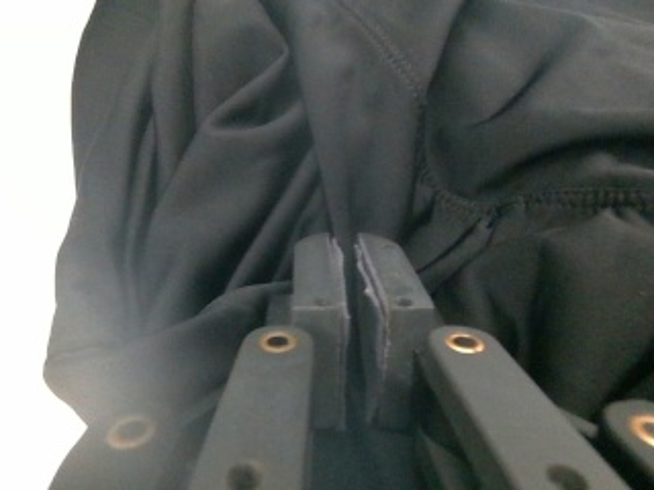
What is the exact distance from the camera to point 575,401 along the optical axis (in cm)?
11.2

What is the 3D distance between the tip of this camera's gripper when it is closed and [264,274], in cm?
3.3

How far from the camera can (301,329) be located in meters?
0.078

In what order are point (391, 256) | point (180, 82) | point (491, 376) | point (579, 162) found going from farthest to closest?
point (180, 82) > point (579, 162) > point (391, 256) > point (491, 376)

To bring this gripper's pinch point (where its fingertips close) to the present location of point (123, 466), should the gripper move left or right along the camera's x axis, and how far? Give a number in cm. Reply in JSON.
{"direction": "left", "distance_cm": 2.6}

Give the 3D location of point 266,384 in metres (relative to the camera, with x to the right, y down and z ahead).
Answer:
(-0.008, 0.019, 0.061)

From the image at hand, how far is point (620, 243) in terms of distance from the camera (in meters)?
0.108

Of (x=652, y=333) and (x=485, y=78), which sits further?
(x=485, y=78)

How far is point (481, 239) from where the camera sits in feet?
0.407

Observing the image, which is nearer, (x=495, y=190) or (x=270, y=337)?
(x=270, y=337)

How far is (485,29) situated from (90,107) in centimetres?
14.8

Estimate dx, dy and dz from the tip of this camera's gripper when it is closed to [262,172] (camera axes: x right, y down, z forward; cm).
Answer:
(-2.4, -3.0, 2.9)

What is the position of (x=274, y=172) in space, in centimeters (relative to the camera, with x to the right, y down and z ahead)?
(-1.7, -2.3, 14.2)

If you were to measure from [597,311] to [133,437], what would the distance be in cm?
10.2

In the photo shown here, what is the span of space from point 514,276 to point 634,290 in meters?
0.026

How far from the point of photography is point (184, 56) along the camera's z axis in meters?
0.158

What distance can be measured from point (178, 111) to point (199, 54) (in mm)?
21

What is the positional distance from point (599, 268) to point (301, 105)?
9.7 centimetres

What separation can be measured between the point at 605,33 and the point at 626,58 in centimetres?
1.1

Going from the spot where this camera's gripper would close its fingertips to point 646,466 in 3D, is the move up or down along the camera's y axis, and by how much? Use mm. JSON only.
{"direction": "down", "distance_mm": 19}

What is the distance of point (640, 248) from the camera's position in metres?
0.107

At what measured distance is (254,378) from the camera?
0.203 feet

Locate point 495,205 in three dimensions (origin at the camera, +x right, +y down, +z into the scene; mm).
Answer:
(47, -11, 126)

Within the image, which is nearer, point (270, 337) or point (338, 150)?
point (270, 337)

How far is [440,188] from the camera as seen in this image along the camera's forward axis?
13.4 centimetres

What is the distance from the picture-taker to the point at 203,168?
5.64 inches

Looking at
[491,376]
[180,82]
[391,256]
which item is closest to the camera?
[491,376]
